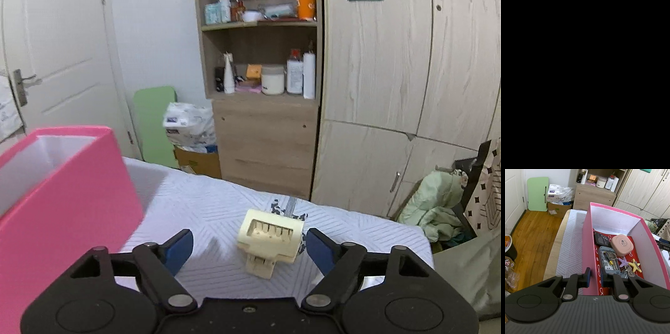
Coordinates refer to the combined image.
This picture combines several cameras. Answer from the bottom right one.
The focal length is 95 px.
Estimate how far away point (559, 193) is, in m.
0.975
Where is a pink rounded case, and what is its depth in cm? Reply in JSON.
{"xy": [622, 245], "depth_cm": 30.5}
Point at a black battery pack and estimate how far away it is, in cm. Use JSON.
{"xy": [601, 240], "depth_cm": 30.2}
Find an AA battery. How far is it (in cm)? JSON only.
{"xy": [607, 257], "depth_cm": 27.4}
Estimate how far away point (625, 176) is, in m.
0.761
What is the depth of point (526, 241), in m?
0.964
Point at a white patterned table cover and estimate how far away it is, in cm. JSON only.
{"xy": [573, 240], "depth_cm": 29.8}
